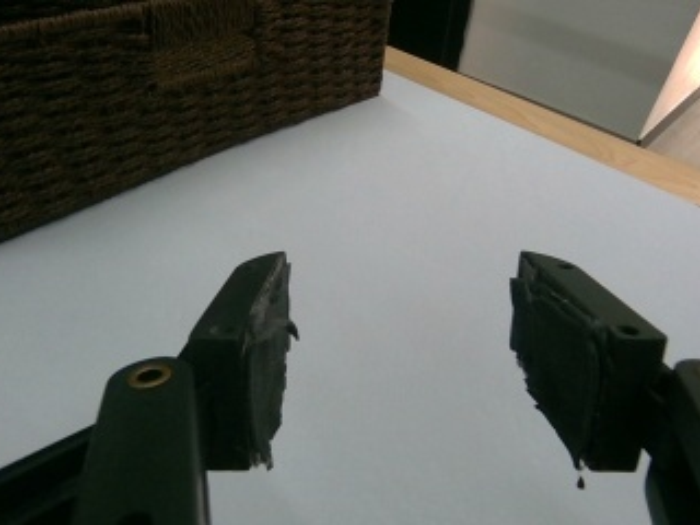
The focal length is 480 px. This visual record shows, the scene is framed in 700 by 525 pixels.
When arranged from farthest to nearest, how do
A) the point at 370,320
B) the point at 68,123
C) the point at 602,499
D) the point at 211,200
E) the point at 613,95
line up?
the point at 613,95 → the point at 211,200 → the point at 68,123 → the point at 370,320 → the point at 602,499

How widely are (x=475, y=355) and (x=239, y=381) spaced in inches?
8.13

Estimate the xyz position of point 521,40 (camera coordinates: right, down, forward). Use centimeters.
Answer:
(61.8, -79.9, 168.7)

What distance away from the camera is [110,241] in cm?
31.5

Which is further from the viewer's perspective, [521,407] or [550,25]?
[550,25]

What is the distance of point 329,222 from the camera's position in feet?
1.101

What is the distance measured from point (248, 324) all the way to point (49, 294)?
26.1cm

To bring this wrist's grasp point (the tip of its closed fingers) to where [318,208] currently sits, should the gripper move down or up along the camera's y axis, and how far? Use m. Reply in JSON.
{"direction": "up", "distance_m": 0.045}

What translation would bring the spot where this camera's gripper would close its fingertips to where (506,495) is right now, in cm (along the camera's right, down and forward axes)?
(5.7, 9.6, 9.4)

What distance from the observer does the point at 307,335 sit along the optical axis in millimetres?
266

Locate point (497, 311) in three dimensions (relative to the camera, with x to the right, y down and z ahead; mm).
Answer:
(88, 29, 282)

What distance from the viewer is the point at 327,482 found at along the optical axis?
0.688 feet

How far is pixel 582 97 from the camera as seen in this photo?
1.636 m

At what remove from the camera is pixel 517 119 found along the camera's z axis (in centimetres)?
49.8

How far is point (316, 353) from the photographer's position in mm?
258

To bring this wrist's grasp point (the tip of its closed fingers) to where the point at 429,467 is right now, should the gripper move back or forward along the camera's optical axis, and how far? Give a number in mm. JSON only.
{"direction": "forward", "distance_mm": 103}

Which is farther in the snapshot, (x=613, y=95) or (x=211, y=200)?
(x=613, y=95)

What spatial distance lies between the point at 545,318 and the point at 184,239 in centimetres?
27.5

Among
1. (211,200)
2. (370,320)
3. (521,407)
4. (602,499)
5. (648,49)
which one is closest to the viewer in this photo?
(602,499)

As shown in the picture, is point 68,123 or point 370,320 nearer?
point 370,320

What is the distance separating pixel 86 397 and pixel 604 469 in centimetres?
23.7

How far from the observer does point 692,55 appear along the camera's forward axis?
152.7 centimetres

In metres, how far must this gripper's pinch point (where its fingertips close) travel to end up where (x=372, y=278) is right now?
0.186

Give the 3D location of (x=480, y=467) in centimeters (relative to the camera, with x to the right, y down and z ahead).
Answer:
(6.0, 9.4, 21.5)

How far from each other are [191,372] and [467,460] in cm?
18.3

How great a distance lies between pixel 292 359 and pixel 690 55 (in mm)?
1844

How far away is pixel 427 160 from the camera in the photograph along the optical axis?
39.6 centimetres
